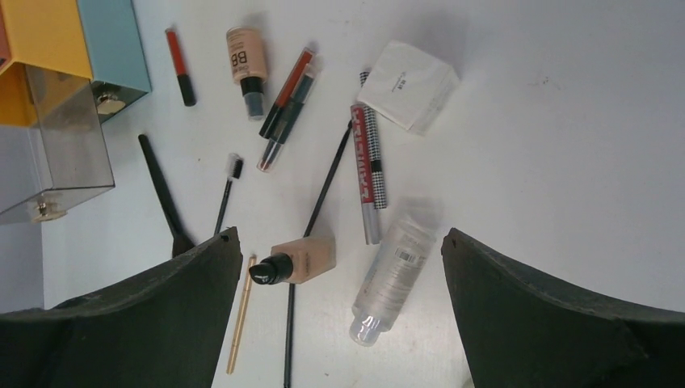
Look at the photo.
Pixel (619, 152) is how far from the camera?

24.7 centimetres

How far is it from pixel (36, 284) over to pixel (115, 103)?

47.3 centimetres

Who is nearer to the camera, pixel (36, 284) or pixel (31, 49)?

pixel (31, 49)

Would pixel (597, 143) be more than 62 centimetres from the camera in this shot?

no

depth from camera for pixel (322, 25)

34.8 centimetres

